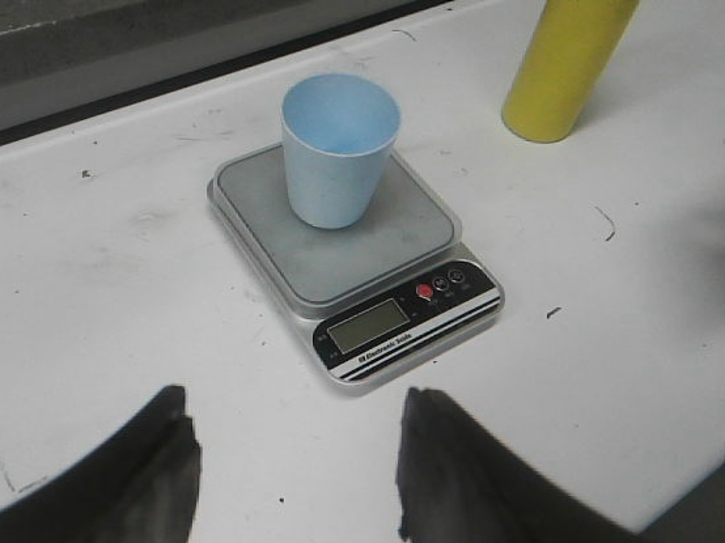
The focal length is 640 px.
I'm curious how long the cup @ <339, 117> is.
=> 0.099 meters
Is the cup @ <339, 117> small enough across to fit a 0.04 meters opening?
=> no
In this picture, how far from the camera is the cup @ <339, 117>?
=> 0.432 meters
